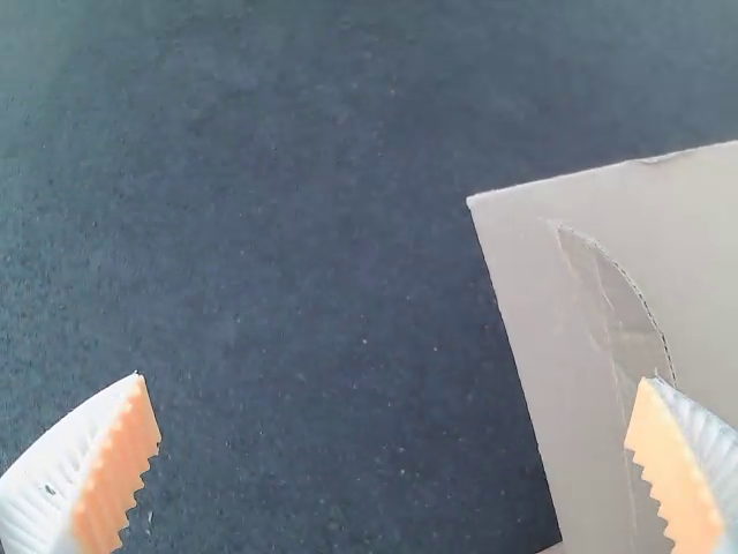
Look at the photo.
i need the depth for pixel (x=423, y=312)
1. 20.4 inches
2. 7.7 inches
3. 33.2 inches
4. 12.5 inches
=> 4
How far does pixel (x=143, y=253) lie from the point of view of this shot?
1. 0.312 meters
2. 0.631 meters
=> 1
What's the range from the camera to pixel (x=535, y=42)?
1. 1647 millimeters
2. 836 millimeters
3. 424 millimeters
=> 3
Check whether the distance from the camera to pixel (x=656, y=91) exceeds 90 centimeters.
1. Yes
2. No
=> 2
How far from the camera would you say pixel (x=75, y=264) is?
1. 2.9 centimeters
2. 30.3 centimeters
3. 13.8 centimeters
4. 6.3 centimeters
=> 2
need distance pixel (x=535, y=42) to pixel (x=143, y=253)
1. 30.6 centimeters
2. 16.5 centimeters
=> 1
